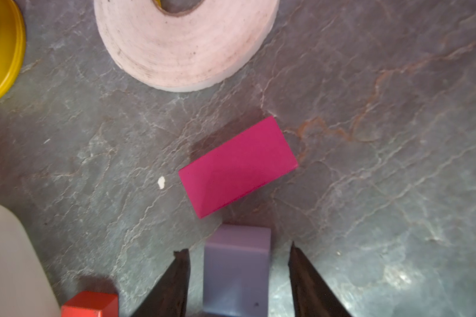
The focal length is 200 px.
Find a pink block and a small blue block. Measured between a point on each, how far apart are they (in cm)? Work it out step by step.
Pink block: at (254, 158), depth ≈ 10.3 cm
Small blue block: at (238, 245), depth ≈ 9.1 cm
Gap across the image ≈ 3.8 cm
Depth gap = 10.3 − 9.1 = 1.2 cm
Total distance = √(gap across the image² + depth gap²) = √(3.8² + 1.2²) = 4.0 cm
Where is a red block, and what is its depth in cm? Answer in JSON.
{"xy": [89, 311], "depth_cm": 11.8}
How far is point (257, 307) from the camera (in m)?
0.087
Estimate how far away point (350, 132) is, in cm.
10.9
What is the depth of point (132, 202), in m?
0.132
